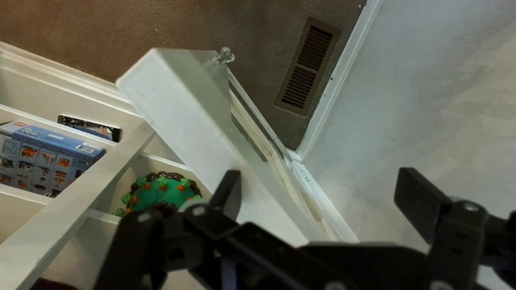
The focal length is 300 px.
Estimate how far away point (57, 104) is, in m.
0.947
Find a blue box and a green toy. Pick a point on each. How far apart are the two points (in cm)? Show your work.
Blue box: at (47, 158), depth ≈ 63.5 cm
Green toy: at (162, 189), depth ≈ 70.5 cm
Gap in the image plane ≈ 23.6 cm
Depth gap = 70.5 - 63.5 = 7.0 cm
Distance = √(gap in the image plane² + depth gap²) = √(23.6² + 7.0²) = 24.6 cm
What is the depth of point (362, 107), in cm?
88.9
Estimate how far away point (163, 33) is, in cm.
101.6
